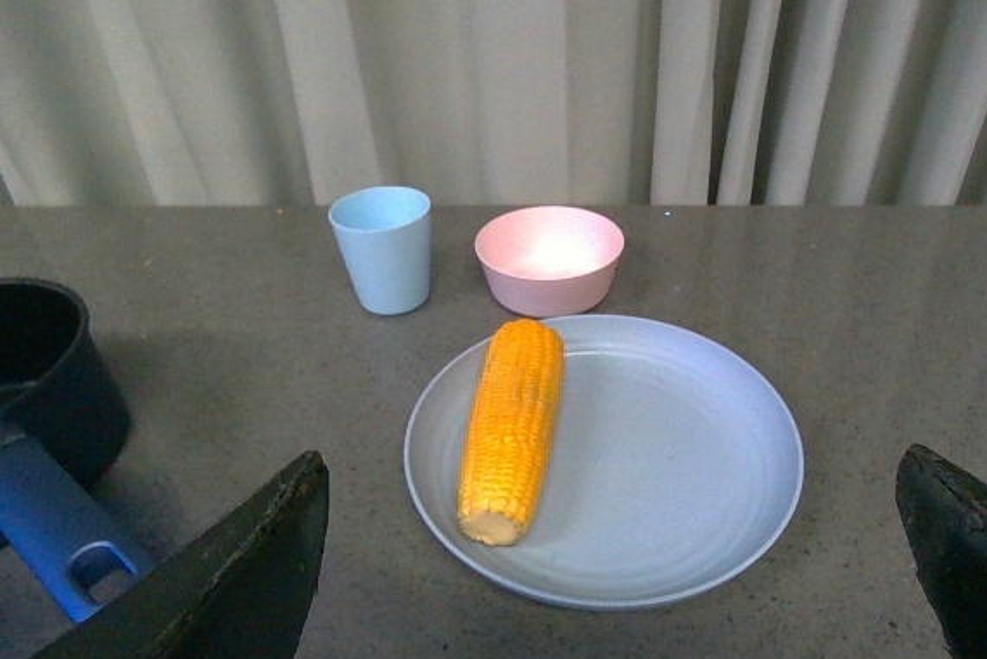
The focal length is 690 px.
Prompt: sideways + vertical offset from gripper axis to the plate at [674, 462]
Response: It's 6.3 cm to the right and 21.2 cm down in the gripper's frame.

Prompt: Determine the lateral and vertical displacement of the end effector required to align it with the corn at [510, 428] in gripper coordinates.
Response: The alignment correction needed for the corn at [510, 428] in the gripper's frame is 3.2 cm to the left and 17.3 cm down.

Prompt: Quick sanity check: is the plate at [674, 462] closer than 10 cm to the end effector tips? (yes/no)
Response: No

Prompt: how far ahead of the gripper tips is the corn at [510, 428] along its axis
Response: Still 21.8 cm.

